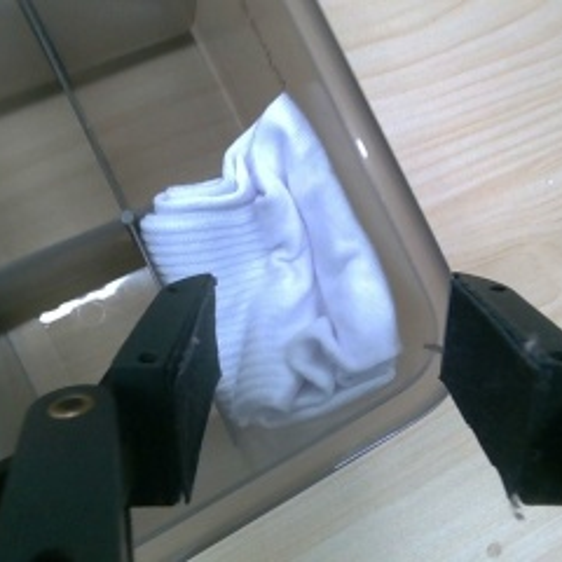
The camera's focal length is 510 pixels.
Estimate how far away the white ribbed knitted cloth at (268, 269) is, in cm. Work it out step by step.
Real span ≈ 7.5 cm
Opposite edges: (223, 168), (332, 408)
Span in the image = √((332 - 223)² + (408 - 168)²) = 264 px
Depth = focal length · real span / span in the image = 510 · 7.5 / 264 = 14.5 cm
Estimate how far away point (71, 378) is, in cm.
18.6
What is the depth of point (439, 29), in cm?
23.0
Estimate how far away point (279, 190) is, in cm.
14.5
